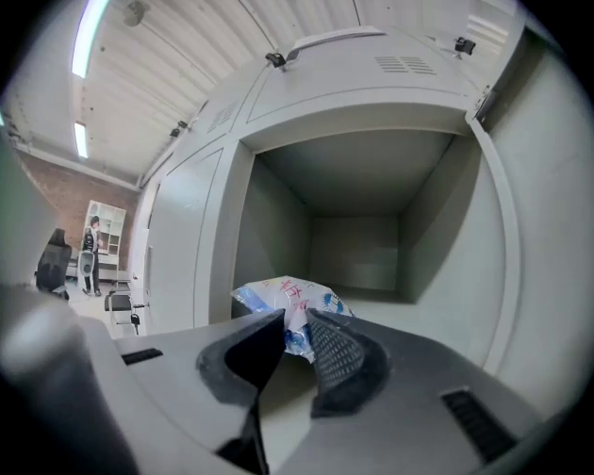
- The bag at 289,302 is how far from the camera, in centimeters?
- 12 cm
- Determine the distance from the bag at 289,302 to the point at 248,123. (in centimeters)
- 21 cm
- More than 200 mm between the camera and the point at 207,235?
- nope
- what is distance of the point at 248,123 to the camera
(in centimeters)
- 15 cm
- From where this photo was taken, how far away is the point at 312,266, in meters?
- 0.50 m
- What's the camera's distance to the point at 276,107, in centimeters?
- 13 cm
